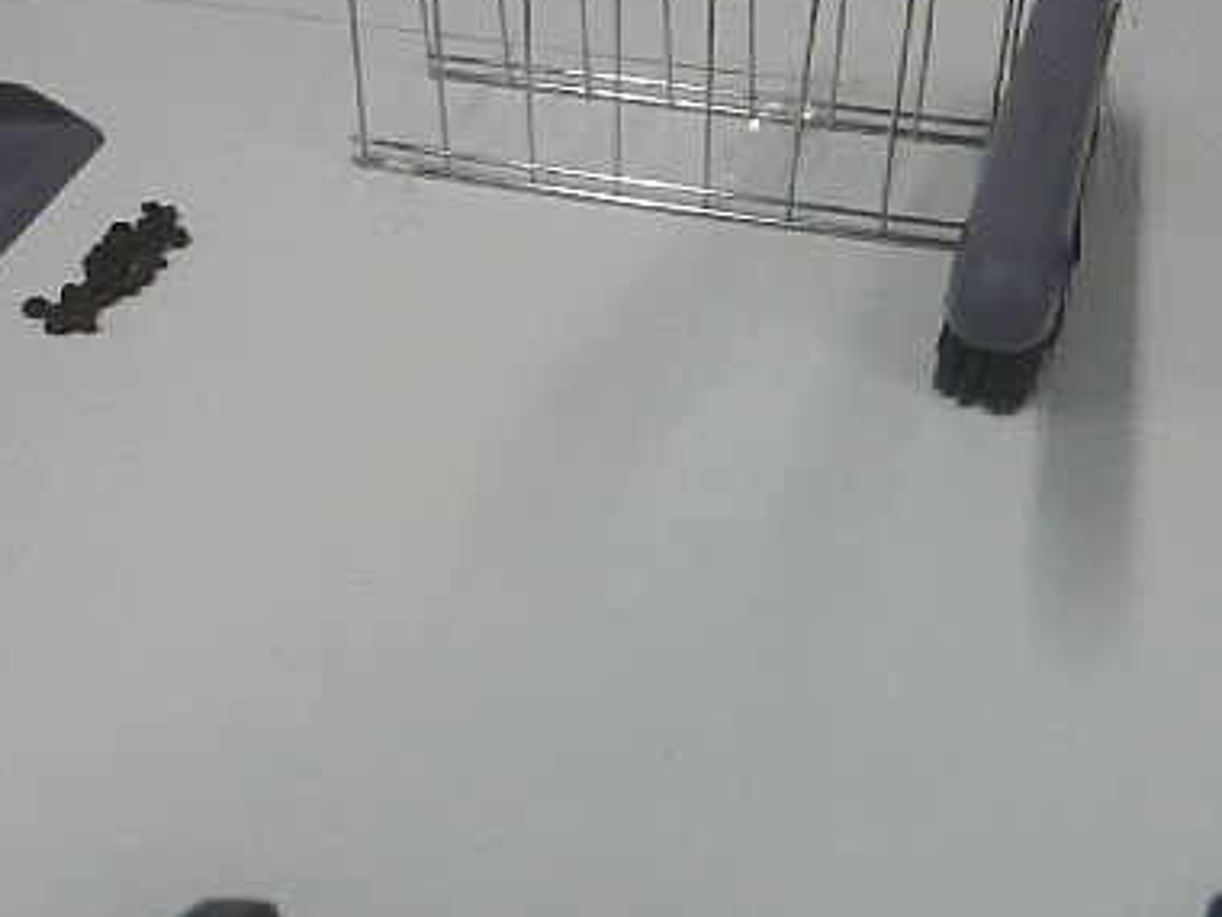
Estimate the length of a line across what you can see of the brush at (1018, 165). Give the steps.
True size ≈ 3.2 cm
Edges: (984, 157), (1081, 181)
Size in the image = √((1081 - 984)² + (181 - 157)²) = 100 px
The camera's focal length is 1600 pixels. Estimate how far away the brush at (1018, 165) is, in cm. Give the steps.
Depth = focal length · true size / size in the image = 1600 · 3.2 / 100 = 51.2 cm
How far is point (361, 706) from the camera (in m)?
0.458
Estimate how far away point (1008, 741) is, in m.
0.455
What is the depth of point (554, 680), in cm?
46.7
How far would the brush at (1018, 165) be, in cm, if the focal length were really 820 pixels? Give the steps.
Depth = focal length · true size / size in the image = 820 · 3.2 / 100 = 26.2 cm
